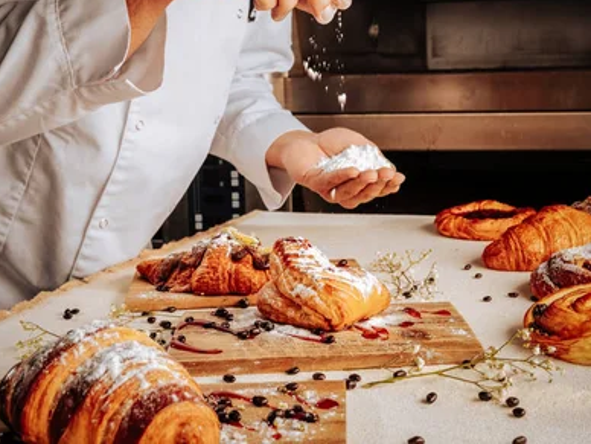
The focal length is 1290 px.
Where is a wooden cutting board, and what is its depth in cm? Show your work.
Location: (319, 354)
Opposite edges: (136, 324), (477, 339)
Apparent size = √((477 - 136)² + (339 - 324)²) = 341 px
Real size ≈ 24.7 cm
Distance = focal length · real size / apparent size = 1290 · 24.7 / 341 = 93.4 cm
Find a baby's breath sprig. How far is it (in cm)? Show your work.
Location: (486, 370)
Opposite edges: (363, 385), (559, 366)
Apparent size = √((559 - 363)² + (385 - 366)²) = 197 px
Real size ≈ 13.7 cm
Distance = focal length · real size / apparent size = 1290 · 13.7 / 197 = 89.7 cm
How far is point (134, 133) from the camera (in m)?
1.158
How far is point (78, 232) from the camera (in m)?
1.161
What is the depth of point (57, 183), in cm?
113.1
